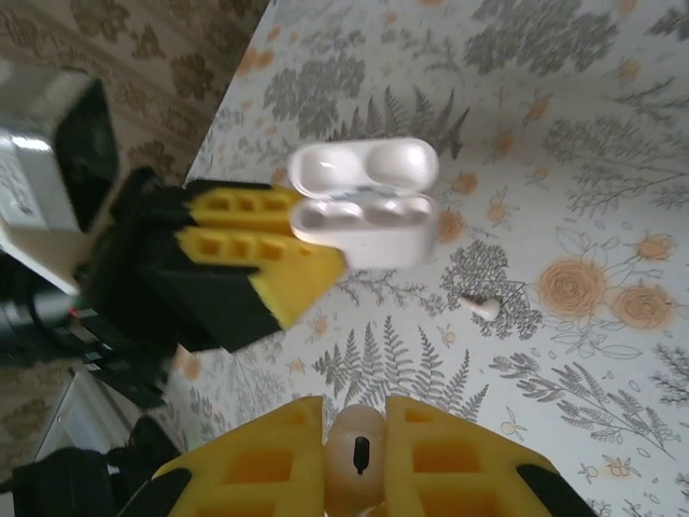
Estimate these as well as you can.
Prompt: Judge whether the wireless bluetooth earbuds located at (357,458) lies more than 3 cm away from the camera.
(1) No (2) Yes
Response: 2

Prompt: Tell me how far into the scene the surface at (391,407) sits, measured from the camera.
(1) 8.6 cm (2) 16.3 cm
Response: 1

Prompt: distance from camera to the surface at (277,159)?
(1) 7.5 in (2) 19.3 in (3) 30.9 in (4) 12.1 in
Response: 2

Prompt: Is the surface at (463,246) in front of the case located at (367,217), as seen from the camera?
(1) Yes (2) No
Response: 2

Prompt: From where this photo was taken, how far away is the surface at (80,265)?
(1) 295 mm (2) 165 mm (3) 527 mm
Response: 2

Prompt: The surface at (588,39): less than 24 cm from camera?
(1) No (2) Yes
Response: 1

